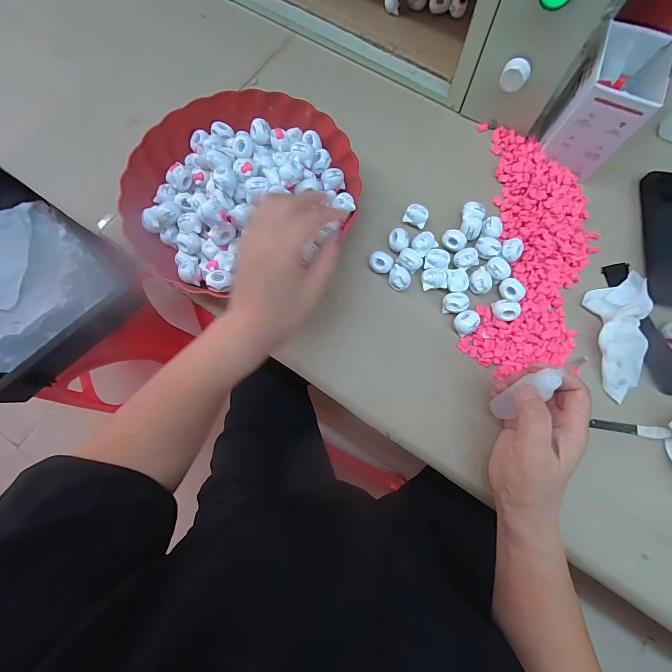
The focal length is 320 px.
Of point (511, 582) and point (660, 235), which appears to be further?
point (660, 235)

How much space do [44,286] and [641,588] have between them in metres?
1.041

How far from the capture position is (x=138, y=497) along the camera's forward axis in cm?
24.2

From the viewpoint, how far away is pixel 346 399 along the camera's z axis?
33.4 cm

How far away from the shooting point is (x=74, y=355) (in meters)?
0.610

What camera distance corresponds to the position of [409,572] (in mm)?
387

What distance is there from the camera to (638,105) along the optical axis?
29.4 centimetres

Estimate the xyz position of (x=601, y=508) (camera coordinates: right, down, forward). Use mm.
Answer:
(246, 160, 301)

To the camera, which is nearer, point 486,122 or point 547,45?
point 547,45

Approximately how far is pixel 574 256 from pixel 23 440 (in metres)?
1.595

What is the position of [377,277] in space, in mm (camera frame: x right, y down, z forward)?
(45, -64, 354)

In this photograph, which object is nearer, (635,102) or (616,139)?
(635,102)

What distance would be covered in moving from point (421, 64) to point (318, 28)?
0.495 ft

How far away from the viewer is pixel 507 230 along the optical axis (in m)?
0.364

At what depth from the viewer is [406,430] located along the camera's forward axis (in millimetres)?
321

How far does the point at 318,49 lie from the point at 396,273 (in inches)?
13.49

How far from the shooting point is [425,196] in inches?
15.66

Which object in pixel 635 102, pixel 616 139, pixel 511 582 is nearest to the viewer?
pixel 511 582

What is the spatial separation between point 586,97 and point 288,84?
1.114 ft

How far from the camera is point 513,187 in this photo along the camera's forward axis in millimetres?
374

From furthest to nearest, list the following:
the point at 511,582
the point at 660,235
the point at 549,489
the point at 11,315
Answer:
the point at 11,315 → the point at 660,235 → the point at 511,582 → the point at 549,489

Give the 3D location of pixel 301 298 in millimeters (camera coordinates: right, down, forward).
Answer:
(-25, -27, 239)

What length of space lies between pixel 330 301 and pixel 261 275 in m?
0.140
